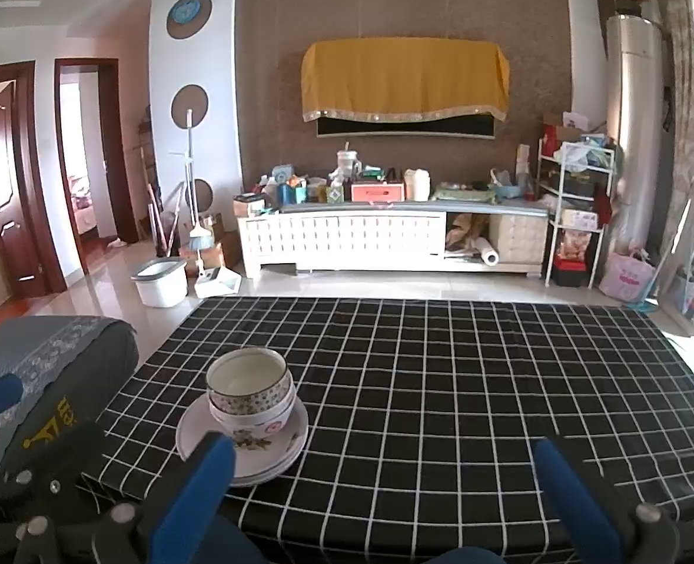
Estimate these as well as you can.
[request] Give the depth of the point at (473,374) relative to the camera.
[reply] ~1.8 ft
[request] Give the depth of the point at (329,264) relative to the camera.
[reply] ~6.7 ft
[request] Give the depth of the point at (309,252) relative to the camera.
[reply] ~6.7 ft
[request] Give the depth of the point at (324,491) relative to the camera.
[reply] ~1.2 ft
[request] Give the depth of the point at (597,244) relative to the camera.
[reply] ~5.5 ft
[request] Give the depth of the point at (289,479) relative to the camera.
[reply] ~1.3 ft
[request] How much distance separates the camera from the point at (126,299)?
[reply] ~6.7 ft
